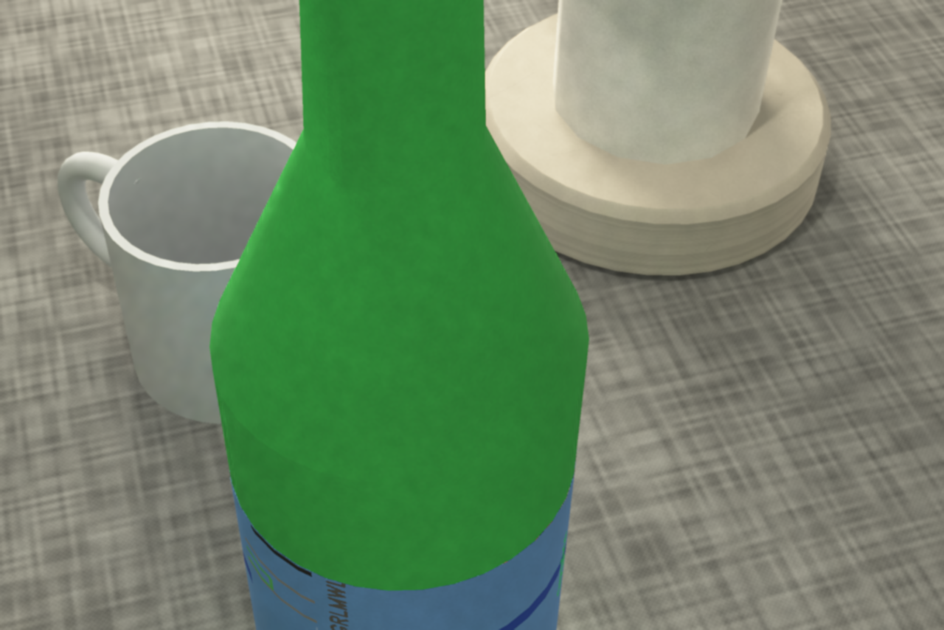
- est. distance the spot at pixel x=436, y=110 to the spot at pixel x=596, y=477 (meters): 0.284
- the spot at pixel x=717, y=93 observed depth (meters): 0.539
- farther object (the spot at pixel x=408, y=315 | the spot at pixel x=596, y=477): spot at pixel x=596, y=477
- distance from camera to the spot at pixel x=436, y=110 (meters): 0.234
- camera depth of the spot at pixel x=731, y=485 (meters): 0.498
